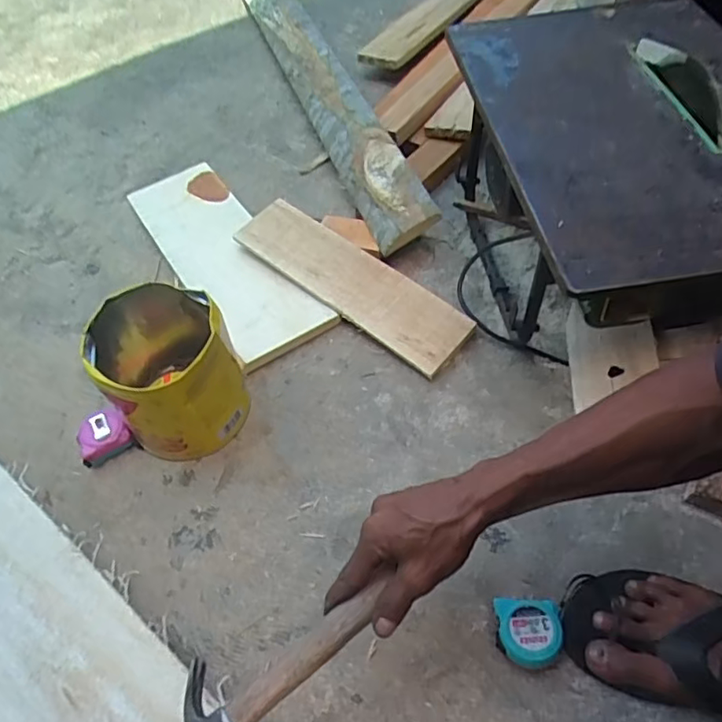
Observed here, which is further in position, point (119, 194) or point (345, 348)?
point (119, 194)

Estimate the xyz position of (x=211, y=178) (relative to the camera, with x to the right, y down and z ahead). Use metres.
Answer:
(-0.251, -0.306, 0.971)

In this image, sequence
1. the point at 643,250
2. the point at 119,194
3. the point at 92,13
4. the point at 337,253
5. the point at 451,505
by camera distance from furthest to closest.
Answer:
the point at 92,13 → the point at 119,194 → the point at 337,253 → the point at 643,250 → the point at 451,505

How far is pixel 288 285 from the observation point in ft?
2.66

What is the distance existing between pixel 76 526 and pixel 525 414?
1.767ft

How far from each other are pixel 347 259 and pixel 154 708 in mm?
570

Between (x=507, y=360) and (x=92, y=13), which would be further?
(x=92, y=13)

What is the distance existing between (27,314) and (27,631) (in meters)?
0.46

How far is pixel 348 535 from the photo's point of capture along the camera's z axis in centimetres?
62.8

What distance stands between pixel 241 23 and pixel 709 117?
1076mm

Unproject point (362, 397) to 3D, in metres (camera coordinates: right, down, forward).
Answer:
(0.002, 0.046, 0.731)

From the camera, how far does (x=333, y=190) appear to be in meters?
0.94

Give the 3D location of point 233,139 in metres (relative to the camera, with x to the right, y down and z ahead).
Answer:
(-0.237, -0.414, 1.078)

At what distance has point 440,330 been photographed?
2.461 feet

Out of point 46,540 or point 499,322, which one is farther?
point 499,322

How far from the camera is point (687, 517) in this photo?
606 mm

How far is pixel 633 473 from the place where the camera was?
0.41 m

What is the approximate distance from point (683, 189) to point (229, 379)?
51.3cm

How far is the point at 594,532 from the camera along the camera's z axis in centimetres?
60.8

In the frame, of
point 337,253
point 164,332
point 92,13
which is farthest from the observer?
point 92,13

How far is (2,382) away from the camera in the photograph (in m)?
0.78

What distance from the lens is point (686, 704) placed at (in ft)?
1.63

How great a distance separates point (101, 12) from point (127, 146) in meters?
0.58
